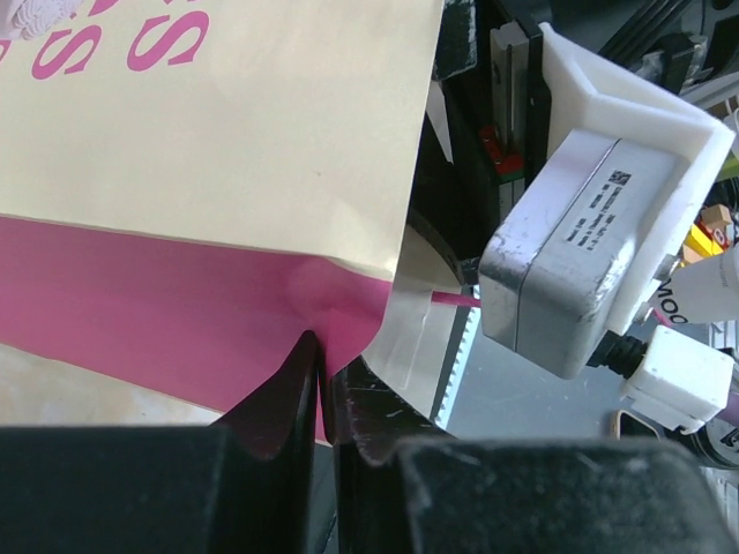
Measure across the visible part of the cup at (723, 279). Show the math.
Real size ≈ 7.6 cm
Edge pixels: (723, 253), (725, 319)
Size in pixels = √((725 − 723)² + (319 − 253)²) = 66 px
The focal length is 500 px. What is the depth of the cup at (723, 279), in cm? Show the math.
Depth = focal length × real size / size in pixels = 500 × 7.6 / 66 = 57.6 cm
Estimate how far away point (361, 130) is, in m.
0.099
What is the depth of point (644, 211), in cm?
9.1
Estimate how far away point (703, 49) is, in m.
0.139
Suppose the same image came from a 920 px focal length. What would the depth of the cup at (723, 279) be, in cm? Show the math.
Depth = focal length × real size / size in pixels = 920 × 7.6 / 66 = 105.9 cm
